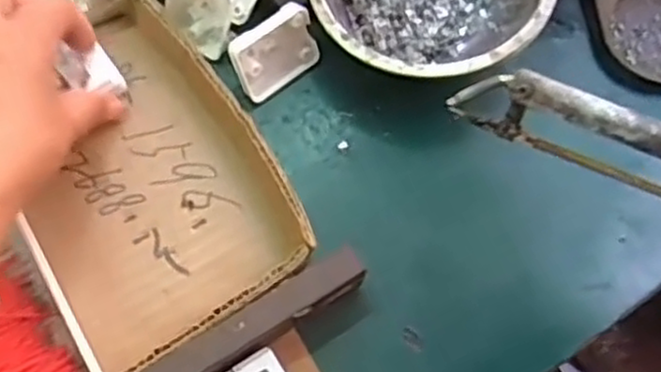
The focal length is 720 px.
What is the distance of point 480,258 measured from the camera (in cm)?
38.5

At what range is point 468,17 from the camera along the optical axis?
41.1cm

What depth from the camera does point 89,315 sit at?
0.341m

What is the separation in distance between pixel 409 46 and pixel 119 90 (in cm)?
16.0

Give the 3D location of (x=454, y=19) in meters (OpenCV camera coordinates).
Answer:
(0.069, -0.094, 0.408)

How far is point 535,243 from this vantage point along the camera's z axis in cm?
39.0

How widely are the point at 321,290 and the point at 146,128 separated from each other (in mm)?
130

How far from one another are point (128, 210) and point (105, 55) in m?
0.086

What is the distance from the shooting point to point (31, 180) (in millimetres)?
288

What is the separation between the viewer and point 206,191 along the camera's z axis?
368 mm

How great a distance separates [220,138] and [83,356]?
0.127 metres

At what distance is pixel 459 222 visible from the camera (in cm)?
38.9

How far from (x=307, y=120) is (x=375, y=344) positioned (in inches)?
4.87

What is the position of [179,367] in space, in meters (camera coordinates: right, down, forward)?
(-0.066, 0.079, 0.316)

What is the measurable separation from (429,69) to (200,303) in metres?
0.161

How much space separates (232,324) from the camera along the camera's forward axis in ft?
1.061

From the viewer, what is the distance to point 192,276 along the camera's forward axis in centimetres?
35.2

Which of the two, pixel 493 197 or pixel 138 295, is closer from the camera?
pixel 138 295

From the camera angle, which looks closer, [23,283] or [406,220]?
[23,283]

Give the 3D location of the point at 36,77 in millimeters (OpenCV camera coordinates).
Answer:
(-128, -47, 305)
